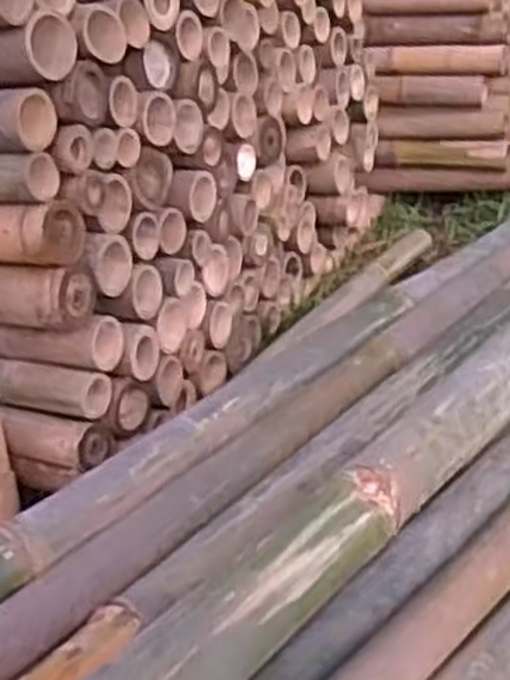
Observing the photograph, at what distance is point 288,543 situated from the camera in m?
0.739

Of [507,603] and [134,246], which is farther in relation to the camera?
[134,246]

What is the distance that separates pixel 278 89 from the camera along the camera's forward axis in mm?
1834

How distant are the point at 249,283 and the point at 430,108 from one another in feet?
2.751

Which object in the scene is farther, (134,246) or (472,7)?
(472,7)

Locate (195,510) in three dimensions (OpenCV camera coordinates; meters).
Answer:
(-0.056, 0.160, 0.938)

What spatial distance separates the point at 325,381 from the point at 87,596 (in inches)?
16.15

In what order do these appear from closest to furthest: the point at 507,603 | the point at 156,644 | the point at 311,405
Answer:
the point at 156,644 → the point at 507,603 → the point at 311,405

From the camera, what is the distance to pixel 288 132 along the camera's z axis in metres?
1.897

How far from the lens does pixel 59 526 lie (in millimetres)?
903

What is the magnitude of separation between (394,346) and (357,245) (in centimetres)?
111.0

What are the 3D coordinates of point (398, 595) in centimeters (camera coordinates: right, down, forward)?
(11.7, 20.7, 81.3)

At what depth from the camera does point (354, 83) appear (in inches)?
83.51

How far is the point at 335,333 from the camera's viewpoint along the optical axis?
1246 millimetres

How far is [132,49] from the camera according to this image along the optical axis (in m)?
1.330

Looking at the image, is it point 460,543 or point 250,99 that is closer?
point 460,543

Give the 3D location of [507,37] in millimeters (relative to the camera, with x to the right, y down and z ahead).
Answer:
(578, -693, 2174)

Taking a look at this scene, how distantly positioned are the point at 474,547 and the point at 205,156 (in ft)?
2.782

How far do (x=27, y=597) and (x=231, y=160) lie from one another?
979 millimetres

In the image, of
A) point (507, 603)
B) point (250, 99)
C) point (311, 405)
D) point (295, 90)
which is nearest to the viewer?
point (507, 603)

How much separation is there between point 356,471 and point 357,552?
0.068 metres

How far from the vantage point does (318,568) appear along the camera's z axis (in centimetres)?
74.0

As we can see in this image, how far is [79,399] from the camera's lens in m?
1.306
